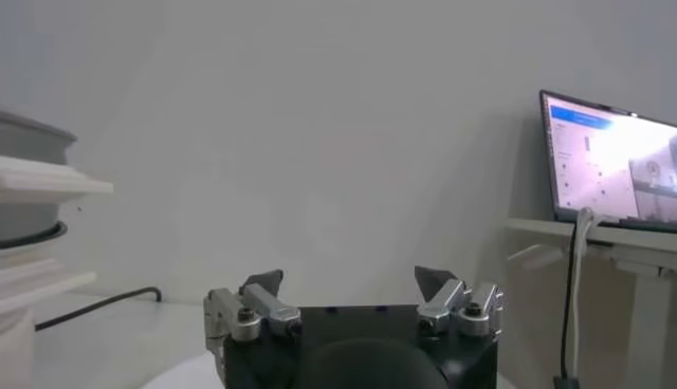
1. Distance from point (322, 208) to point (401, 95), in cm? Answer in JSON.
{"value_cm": 26.4}
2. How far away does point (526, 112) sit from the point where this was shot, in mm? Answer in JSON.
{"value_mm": 738}
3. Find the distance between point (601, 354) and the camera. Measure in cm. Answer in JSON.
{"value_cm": 64.6}
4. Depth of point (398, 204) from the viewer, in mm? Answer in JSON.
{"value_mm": 674}
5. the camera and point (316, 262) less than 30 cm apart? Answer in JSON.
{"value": false}
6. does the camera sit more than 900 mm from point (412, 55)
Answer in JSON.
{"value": false}
